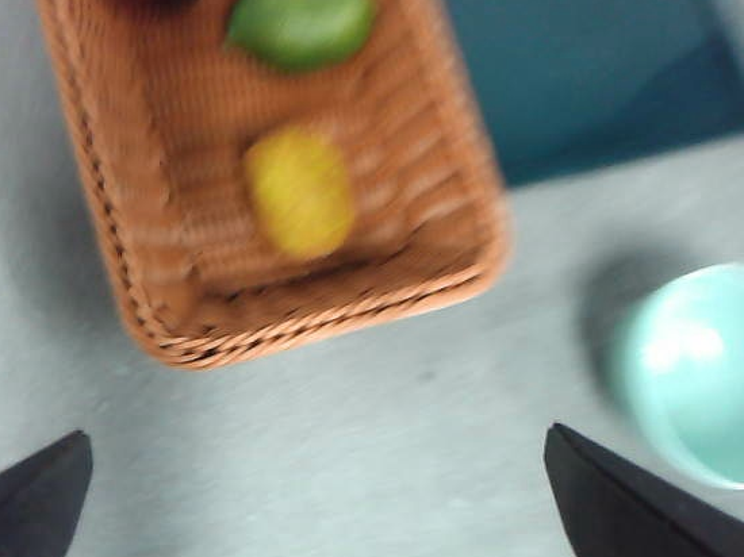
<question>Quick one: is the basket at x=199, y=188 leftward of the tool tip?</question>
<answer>Yes.</answer>
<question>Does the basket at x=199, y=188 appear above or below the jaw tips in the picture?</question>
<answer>Above.</answer>
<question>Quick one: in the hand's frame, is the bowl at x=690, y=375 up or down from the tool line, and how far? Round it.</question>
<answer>11 cm down.</answer>
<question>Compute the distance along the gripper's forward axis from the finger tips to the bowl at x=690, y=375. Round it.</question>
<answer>24 cm.</answer>
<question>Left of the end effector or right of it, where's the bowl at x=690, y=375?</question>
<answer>Right.</answer>
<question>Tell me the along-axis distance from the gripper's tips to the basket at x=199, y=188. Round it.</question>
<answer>24 cm.</answer>
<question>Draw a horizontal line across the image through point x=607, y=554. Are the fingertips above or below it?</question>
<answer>Above.</answer>
